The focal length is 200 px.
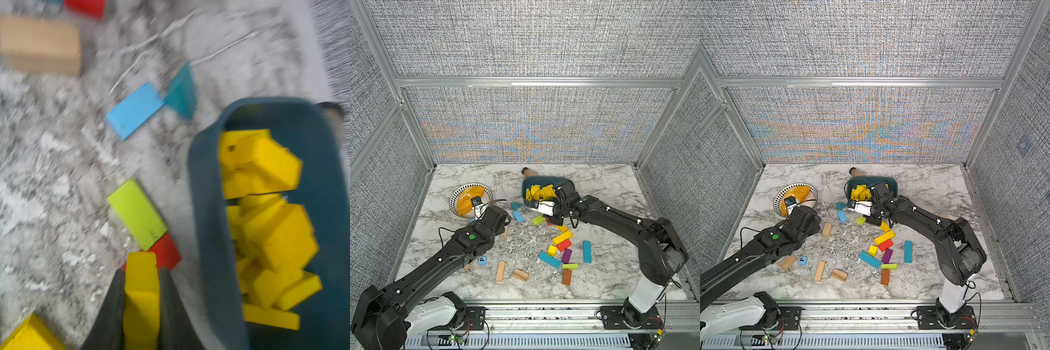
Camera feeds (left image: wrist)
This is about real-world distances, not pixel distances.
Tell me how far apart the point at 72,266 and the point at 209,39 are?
11.84 inches

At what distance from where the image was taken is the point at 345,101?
369 mm

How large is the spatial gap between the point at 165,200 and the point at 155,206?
0.013m

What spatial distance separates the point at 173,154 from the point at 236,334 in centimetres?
16.0

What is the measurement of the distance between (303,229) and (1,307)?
0.275 m

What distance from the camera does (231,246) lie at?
0.543ft

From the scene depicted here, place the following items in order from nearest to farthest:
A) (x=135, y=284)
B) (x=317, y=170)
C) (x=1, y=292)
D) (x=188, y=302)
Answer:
(x=135, y=284), (x=1, y=292), (x=188, y=302), (x=317, y=170)

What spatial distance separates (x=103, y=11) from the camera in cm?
20.1

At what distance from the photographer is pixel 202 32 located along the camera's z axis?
26.5 centimetres

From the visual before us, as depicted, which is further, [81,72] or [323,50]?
[323,50]

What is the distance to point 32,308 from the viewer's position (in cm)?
14.8

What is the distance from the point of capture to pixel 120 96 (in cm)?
20.2

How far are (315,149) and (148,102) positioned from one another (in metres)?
0.193

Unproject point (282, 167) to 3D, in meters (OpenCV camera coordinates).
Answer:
(0.102, -0.007, 0.213)

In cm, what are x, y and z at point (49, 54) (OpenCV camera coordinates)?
(-10.5, -9.4, 14.6)

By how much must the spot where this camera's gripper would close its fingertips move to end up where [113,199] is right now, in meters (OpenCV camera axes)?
(-0.042, -0.027, 0.079)

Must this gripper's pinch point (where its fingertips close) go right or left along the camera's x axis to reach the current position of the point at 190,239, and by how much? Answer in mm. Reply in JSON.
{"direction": "right", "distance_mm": 31}

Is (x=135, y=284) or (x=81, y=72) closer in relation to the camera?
(x=135, y=284)

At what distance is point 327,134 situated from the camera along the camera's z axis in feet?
0.799

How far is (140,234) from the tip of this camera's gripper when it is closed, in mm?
90

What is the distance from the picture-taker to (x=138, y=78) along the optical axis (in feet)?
0.702

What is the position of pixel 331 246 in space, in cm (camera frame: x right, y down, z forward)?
(16.9, 7.3, 25.2)

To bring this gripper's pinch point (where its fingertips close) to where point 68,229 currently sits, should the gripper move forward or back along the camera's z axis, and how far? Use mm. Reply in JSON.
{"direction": "forward", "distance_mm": 71}

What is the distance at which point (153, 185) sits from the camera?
210 mm

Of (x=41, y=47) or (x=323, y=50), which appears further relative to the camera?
(x=323, y=50)

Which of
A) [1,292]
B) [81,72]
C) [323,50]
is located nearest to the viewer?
[1,292]

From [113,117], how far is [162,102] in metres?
0.056
